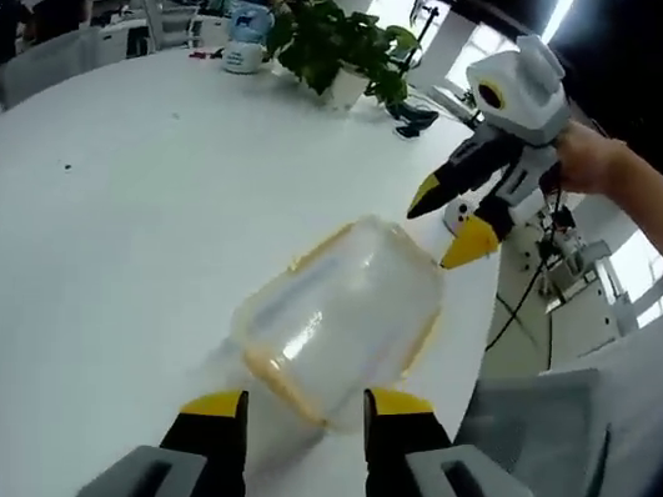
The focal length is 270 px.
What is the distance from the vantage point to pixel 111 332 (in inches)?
6.04

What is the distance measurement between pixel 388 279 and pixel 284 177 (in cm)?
19.1

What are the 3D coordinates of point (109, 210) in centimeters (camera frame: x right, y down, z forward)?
(-24.5, -4.8, 21.5)

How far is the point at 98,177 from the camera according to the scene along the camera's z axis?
230 millimetres

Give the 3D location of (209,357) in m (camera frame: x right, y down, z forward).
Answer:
(-0.097, 0.085, 0.181)

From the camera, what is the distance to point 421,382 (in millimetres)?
239

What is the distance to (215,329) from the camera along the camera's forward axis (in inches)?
7.75

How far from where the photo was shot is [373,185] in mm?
424

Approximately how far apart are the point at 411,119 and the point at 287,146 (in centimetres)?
53.6

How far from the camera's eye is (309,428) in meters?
0.175

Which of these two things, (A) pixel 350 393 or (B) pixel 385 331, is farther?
(B) pixel 385 331

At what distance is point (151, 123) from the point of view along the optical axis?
0.330 meters

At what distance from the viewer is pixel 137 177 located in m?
0.256

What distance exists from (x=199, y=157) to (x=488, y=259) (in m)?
0.522

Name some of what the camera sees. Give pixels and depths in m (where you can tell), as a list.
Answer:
- white table (110, 215): 0.212 m
- clear plastic container (340, 321)
- potted plant (340, 46): 0.441 m

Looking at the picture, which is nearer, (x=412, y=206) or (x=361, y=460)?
(x=361, y=460)

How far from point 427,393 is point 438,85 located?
5273mm

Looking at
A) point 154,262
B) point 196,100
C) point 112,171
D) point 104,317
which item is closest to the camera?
point 104,317
